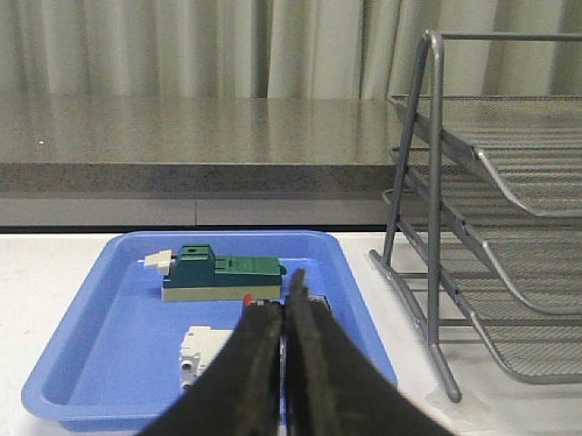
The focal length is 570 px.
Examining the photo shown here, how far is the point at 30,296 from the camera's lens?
22.88 inches

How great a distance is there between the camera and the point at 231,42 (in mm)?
1243

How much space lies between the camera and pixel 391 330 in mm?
540

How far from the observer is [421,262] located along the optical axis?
0.663 metres

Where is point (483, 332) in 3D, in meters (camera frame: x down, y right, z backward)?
(0.082, 0.137, -0.414)

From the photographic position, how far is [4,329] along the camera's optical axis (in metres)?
0.523

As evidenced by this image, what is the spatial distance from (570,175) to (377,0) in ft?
2.880

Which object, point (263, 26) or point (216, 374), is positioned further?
point (263, 26)

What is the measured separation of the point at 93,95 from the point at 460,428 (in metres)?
1.089

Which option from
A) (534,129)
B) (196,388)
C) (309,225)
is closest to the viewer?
(196,388)

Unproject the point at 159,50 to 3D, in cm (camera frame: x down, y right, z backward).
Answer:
(-37.3, -29.3, -126.7)

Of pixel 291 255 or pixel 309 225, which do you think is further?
pixel 309 225

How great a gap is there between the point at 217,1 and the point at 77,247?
73.7cm

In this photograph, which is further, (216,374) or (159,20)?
(159,20)

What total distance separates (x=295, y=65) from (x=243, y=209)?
0.638m

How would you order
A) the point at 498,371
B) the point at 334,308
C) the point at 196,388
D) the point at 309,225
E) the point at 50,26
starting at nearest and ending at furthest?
the point at 196,388 → the point at 498,371 → the point at 334,308 → the point at 309,225 → the point at 50,26

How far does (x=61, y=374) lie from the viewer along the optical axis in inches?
16.80

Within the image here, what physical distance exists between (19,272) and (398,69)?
933 mm

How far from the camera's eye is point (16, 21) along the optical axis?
4.006 feet

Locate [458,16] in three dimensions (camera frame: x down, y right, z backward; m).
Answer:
(-0.452, 0.377, -1.289)

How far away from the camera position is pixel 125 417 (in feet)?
1.221

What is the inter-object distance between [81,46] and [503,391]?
1.135m

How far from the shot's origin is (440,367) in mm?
459
